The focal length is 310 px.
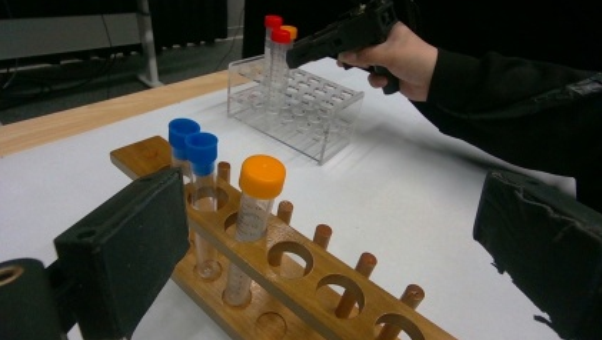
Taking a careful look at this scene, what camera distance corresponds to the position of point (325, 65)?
66.8 centimetres

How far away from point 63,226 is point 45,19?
1560 mm

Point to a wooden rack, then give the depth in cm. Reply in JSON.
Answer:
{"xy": [306, 299], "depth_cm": 13.8}

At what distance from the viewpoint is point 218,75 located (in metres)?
0.59

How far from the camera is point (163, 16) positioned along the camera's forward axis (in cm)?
214.6

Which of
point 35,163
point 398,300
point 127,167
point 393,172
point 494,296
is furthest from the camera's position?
point 393,172

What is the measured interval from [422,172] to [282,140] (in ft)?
0.60

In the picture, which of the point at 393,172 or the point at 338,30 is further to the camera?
the point at 393,172

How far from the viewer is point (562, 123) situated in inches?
13.00

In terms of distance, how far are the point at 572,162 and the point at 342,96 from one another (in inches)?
10.64

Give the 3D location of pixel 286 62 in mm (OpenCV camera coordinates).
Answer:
(-18, -137, 393)

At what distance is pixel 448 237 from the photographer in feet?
1.00

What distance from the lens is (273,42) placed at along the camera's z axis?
0.34 metres

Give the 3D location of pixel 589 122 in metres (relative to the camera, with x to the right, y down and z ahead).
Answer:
(0.301, -0.050, 0.320)

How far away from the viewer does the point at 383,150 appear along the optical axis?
1.381 ft

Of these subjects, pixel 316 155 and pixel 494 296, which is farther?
pixel 316 155

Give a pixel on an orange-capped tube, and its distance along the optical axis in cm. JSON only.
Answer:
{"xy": [262, 176], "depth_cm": 13.9}

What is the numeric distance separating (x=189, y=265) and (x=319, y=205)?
141 mm

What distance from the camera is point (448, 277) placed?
0.27 m
